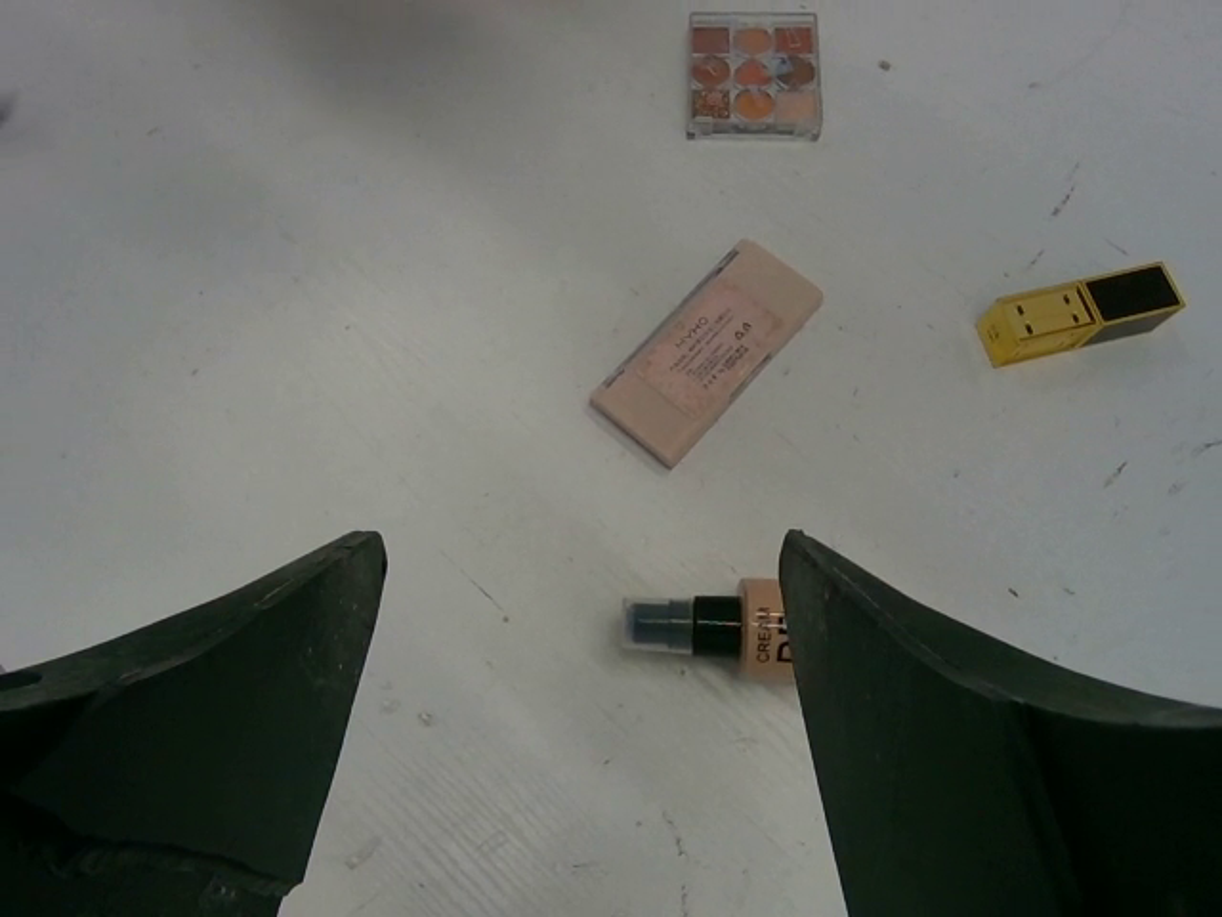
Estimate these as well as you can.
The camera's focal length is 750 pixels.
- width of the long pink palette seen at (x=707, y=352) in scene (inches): 1.8
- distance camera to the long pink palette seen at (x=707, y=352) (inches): 12.6
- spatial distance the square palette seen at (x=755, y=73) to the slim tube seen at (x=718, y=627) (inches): 10.9
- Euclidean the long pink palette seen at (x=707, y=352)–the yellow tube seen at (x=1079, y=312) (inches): 6.1
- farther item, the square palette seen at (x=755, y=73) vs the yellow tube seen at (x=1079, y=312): square palette
